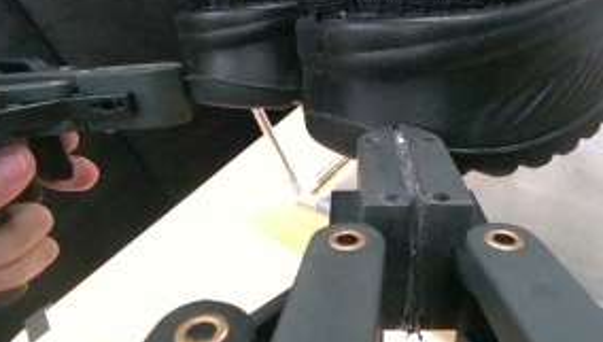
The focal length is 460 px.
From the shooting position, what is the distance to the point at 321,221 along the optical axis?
452 millimetres

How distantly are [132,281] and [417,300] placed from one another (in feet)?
1.59

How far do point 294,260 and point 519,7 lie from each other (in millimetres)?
349

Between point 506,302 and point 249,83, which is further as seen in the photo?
point 249,83

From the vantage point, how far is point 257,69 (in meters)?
0.18

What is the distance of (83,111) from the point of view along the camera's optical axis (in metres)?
0.19

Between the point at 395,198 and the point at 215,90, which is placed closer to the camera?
the point at 395,198

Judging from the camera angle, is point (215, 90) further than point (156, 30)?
No

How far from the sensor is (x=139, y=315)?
1.543ft

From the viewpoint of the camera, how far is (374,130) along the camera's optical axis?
4.76 inches

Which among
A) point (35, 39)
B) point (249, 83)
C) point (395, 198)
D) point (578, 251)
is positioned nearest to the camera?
point (395, 198)

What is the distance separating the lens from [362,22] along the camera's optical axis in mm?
126

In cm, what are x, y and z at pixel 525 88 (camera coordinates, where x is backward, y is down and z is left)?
(-12.3, -2.3, -6.3)

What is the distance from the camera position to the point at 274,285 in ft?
1.37

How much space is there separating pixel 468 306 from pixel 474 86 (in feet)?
0.20

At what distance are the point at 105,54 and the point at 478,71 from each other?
1.22m

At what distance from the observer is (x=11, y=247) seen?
0.719 feet

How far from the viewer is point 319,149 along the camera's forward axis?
1.818 feet

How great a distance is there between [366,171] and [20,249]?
0.19 meters

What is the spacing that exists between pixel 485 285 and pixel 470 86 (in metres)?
0.06

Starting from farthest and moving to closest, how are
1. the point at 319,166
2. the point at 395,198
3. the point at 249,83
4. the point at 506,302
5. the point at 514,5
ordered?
the point at 319,166 > the point at 249,83 > the point at 514,5 > the point at 395,198 > the point at 506,302

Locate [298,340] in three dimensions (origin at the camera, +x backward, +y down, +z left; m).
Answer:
(-0.053, 0.019, 0.000)

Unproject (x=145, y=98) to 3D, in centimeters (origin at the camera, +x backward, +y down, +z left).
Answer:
(-18.9, -2.9, 6.1)
